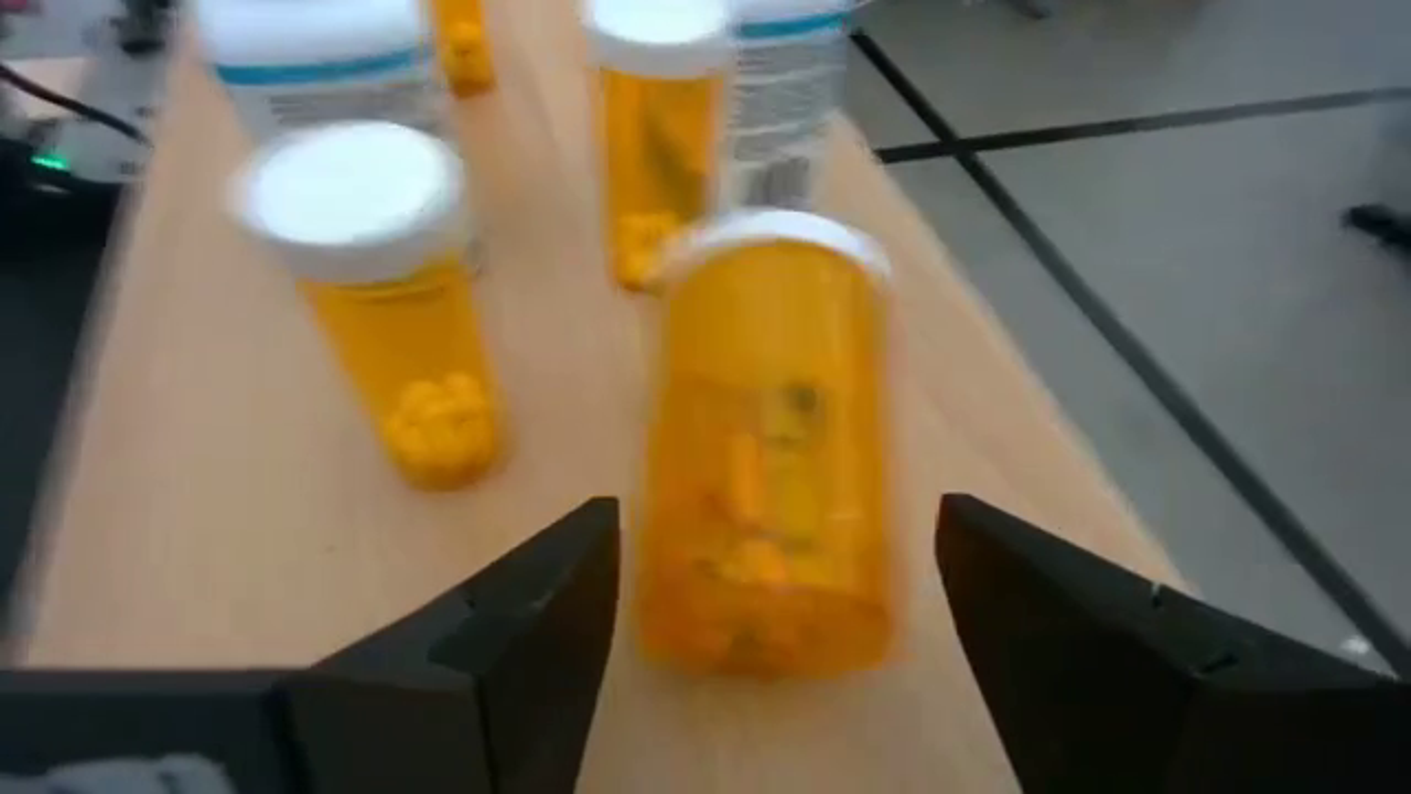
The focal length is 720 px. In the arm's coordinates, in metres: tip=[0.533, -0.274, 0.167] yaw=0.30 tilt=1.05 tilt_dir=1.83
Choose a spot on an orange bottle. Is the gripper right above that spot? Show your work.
Orange bottle: pixel (763, 431)
Spot straight below the gripper: (778, 520)
Offset right in the image ≈ -0.003 m
Offset up in the image ≈ 0.006 m
Image right, in the arm's axes = (cos(yaw), sin(yaw)) = (cos(0.30), sin(0.30)) = (0.955, 0.296)
Image up, in the arm's axes = (-sin(yaw), cos(yaw)) = (-0.296, 0.955)
Move = offset right * image right + offset up * image up = -0.003 * (0.955, 0.296) + 0.006 * (-0.296, 0.955) = (-0.005, 0.005) m
New position = tip + move = (0.533, -0.274) + (-0.005, 0.005) = (0.528, -0.269) m
Length of the move = sqrt((-0.005)^2 + 0.005^2) = 0.007 m
Lined up (within 0.02 m)? 0.007 < 0.02, so yes
